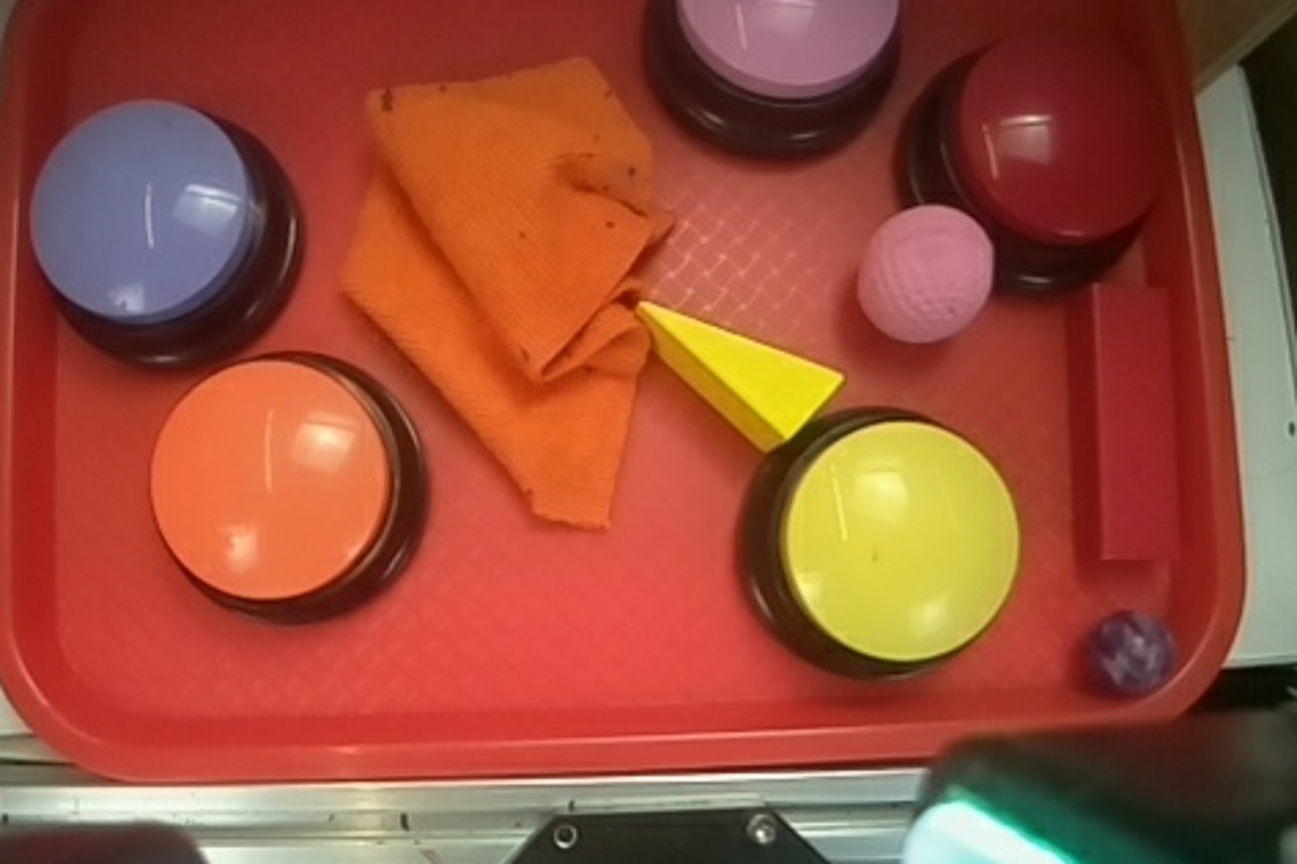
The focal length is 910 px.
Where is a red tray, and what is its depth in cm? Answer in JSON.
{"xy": [577, 722], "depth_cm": 29.6}
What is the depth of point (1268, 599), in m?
0.311
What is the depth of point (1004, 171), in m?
0.274
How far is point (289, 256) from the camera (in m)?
0.292
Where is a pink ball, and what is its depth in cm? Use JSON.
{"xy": [928, 270], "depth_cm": 27.2}
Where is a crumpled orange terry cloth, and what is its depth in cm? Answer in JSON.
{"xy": [522, 270], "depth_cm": 27.6}
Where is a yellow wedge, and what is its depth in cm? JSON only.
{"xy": [738, 377], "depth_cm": 27.5}
